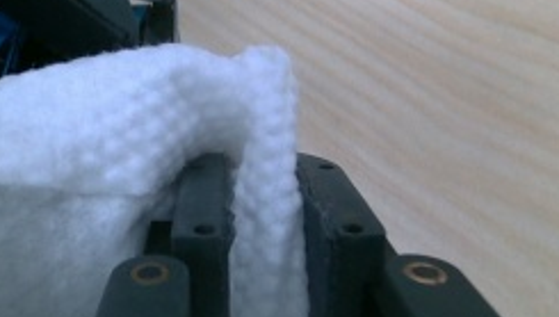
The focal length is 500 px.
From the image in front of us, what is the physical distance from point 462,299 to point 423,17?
10.2 centimetres

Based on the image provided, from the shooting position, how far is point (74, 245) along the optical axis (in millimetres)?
65

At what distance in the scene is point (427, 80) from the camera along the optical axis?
133 millimetres

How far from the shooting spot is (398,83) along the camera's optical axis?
13.3cm

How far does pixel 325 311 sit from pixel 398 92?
3.04 inches

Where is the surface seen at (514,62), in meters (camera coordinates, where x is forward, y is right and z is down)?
(0.135, 0.059, -0.024)

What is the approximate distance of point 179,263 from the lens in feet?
0.201

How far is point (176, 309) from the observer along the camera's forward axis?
0.054 metres

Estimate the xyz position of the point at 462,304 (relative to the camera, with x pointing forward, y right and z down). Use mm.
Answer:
(59, 20, 17)

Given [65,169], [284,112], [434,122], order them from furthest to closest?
[434,122], [284,112], [65,169]

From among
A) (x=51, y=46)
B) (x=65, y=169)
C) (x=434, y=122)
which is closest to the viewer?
(x=65, y=169)

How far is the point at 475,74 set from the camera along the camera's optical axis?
13.4 centimetres

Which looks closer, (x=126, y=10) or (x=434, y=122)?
(x=126, y=10)

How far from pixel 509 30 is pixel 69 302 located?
0.128 m

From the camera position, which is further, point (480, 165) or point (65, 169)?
point (480, 165)

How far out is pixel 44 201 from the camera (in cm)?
6.1

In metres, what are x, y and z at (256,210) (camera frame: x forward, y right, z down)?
(0.077, -0.004, 0.008)

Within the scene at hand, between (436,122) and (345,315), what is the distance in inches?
2.84

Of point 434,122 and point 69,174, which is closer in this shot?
point 69,174

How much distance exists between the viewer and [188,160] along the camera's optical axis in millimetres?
80

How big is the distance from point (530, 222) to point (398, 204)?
0.027 meters

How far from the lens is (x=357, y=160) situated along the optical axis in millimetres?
122

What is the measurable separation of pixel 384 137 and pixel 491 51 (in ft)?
0.128
